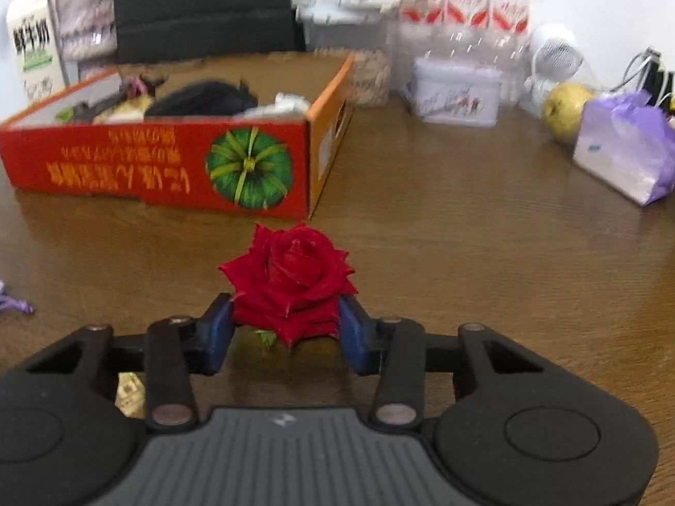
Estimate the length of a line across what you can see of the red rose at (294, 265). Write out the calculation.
Actual size ≈ 4.3 cm
Endpoints: (264, 330), (312, 228)
Size in pixels = √((312 − 264)² + (330 − 228)²) = 113 px
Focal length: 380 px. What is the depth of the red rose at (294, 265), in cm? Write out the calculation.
Distance from the camera = focal length × actual size / size in pixels = 380 × 4.3 / 113 = 14.5 cm
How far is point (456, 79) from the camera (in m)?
0.375
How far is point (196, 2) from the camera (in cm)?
41.7
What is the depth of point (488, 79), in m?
0.367
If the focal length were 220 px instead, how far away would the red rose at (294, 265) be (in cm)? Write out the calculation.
Distance from the camera = focal length × actual size / size in pixels = 220 × 4.3 / 113 = 8.4 cm
